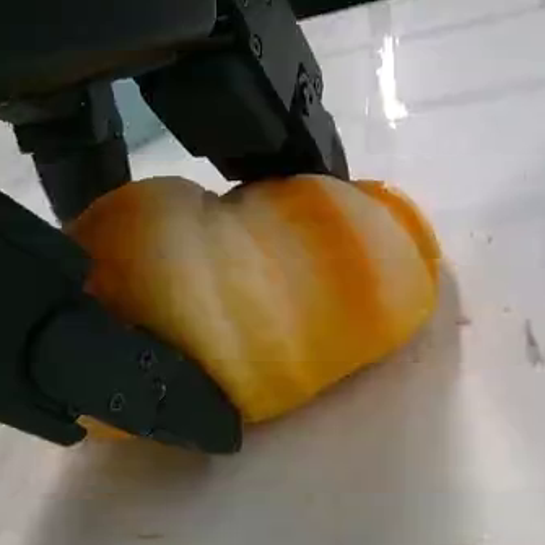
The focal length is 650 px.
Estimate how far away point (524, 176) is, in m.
0.199
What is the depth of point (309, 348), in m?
0.126
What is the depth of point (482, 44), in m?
0.300
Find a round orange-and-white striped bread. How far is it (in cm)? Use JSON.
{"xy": [288, 283], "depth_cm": 12.5}
